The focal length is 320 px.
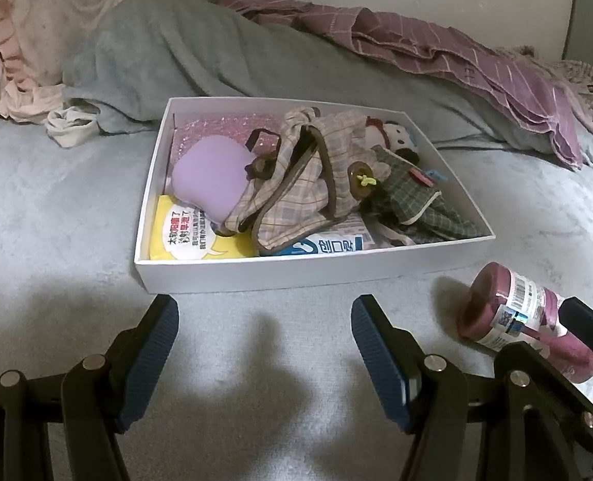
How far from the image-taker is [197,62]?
0.969 ft

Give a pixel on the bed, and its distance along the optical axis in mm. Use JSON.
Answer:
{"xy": [25, 232], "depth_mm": 199}

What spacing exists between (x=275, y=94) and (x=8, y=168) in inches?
13.44

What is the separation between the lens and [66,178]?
255 millimetres

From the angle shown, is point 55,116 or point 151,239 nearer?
point 151,239

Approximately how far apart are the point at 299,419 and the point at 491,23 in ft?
4.853

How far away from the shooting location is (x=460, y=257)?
0.750 feet

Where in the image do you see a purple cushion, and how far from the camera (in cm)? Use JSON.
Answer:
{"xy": [208, 183], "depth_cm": 20.0}

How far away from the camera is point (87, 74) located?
0.923ft

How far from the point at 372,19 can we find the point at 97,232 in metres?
0.431

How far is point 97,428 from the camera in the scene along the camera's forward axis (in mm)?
47

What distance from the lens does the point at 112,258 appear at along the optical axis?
0.201 metres

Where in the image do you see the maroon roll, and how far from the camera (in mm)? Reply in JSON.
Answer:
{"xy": [514, 319], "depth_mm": 162}

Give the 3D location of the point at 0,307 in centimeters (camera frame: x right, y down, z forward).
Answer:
(-20.9, 5.5, 14.8)

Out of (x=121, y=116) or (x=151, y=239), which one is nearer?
(x=151, y=239)

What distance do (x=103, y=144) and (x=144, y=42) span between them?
0.425 ft

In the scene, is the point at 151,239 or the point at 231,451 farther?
the point at 151,239

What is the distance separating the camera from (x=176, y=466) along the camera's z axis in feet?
0.390

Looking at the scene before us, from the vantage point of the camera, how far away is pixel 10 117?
33.4 centimetres

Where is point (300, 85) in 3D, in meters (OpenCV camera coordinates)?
(0.008, -0.173, 0.324)

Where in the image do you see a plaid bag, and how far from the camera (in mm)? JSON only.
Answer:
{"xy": [308, 191], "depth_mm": 182}
